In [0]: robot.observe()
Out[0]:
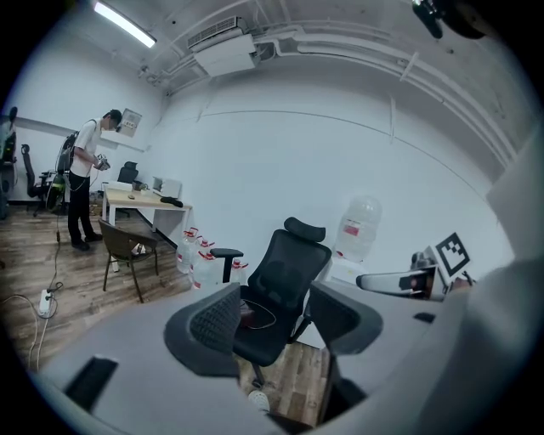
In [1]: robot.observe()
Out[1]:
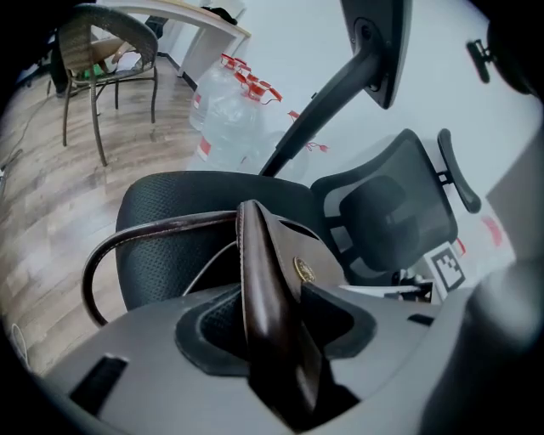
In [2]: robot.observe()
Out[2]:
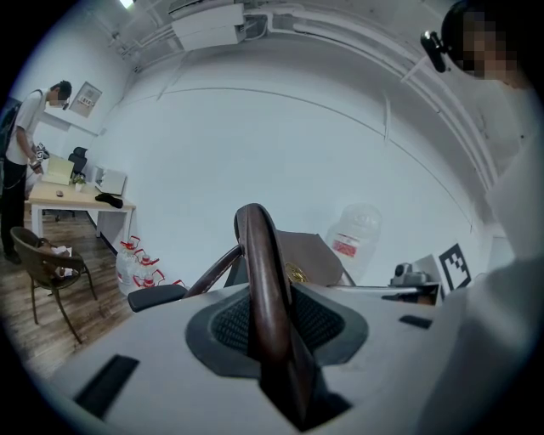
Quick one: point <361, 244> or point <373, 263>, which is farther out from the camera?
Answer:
point <373, 263>
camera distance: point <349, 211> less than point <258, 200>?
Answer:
yes
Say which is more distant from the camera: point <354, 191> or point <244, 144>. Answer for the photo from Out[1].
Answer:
point <244, 144>
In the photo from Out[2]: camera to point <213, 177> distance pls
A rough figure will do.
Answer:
3 feet
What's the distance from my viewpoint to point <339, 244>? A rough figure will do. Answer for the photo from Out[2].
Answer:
2 feet
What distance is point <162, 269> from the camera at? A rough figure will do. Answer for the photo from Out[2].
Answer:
3 feet
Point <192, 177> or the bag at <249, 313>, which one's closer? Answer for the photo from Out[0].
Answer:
the bag at <249, 313>
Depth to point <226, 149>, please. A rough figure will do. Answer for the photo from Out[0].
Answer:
5 feet
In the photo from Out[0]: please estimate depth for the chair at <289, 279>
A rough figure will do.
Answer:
3 feet
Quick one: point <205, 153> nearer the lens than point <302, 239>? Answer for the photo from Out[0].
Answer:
no
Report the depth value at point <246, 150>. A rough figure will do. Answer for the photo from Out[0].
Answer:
4 feet
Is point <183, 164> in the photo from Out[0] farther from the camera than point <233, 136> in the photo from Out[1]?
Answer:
yes
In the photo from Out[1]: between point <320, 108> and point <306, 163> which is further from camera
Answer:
point <306, 163>
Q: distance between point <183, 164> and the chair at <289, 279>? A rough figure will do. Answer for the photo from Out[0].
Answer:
7 feet
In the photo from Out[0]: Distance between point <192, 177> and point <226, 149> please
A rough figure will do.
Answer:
2 feet
